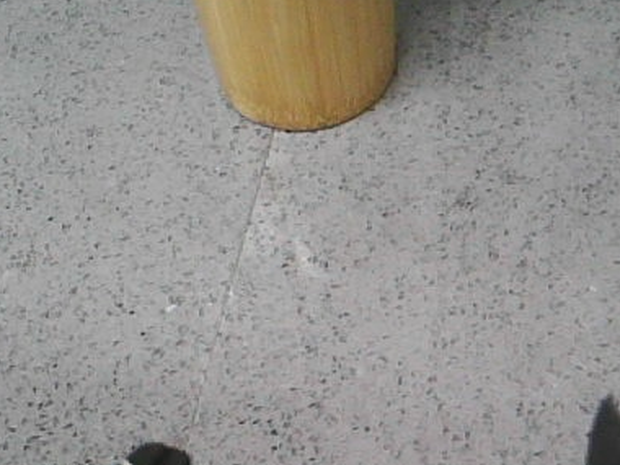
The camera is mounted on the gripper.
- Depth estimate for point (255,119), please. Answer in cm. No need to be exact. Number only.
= 35
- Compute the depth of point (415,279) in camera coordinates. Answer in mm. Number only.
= 300
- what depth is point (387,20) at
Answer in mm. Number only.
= 320
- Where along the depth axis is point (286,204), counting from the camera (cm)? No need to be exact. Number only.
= 33
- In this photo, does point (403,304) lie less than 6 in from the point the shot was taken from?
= no
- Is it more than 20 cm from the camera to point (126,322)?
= yes
